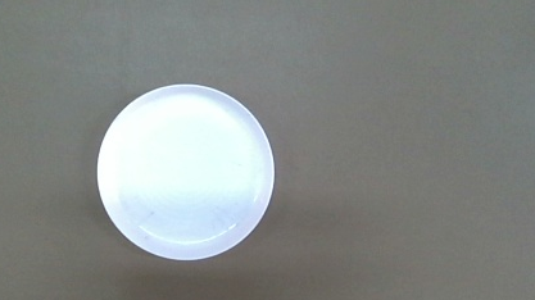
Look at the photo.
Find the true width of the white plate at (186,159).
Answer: approximately 185 mm
